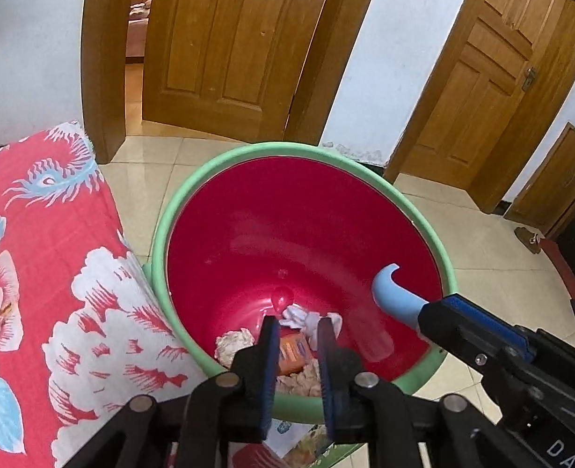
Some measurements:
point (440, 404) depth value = 6.0 cm
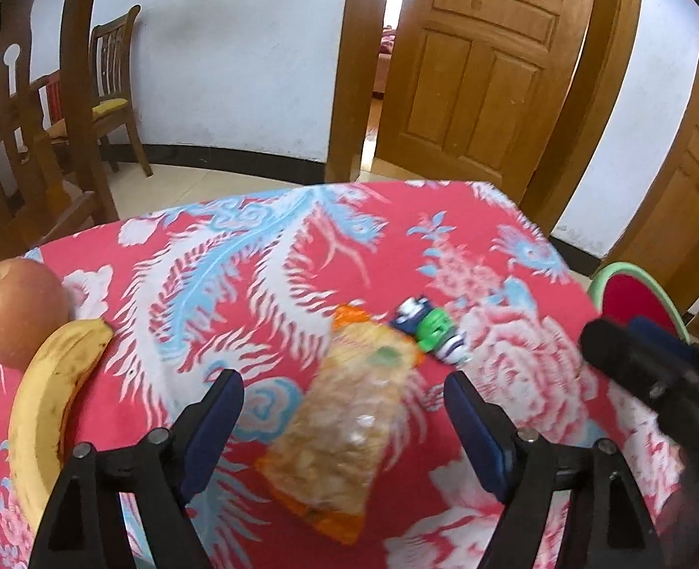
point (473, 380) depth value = 15.2 cm
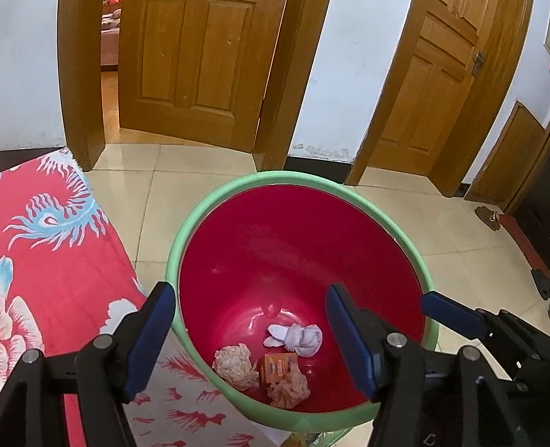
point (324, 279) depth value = 38.1 cm
